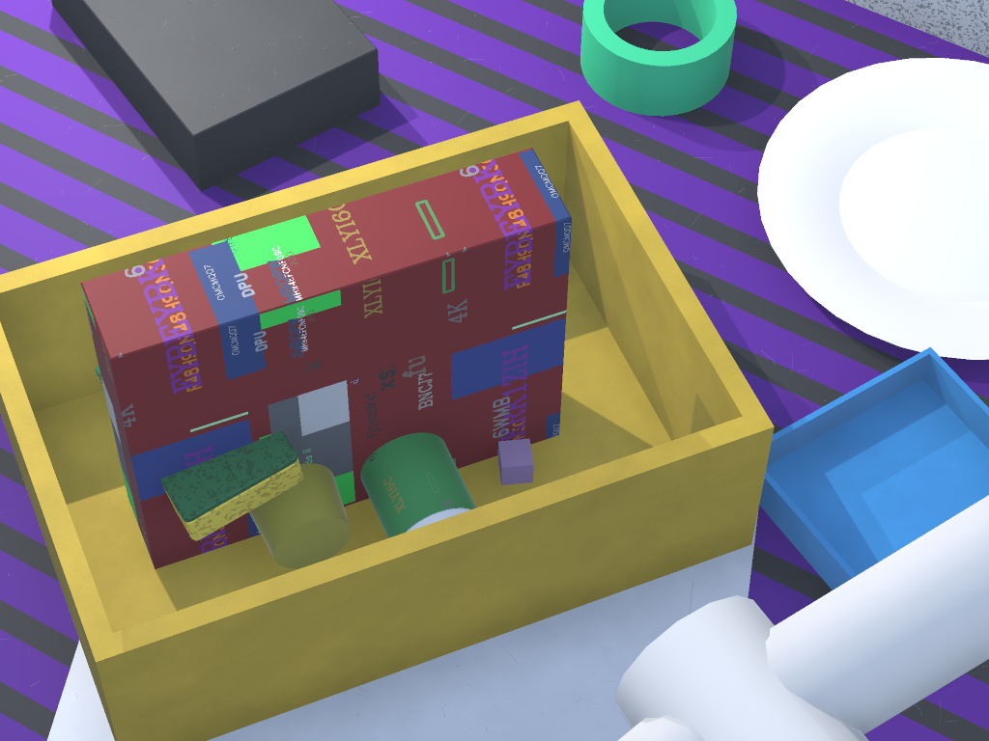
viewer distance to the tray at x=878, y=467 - 134 cm
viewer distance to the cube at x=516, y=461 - 131 cm
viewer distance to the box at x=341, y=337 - 119 cm
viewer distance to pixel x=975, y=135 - 150 cm
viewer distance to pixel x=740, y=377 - 123 cm
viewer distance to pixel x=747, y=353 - 139 cm
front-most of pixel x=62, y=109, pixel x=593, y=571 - Pixel x=593, y=571
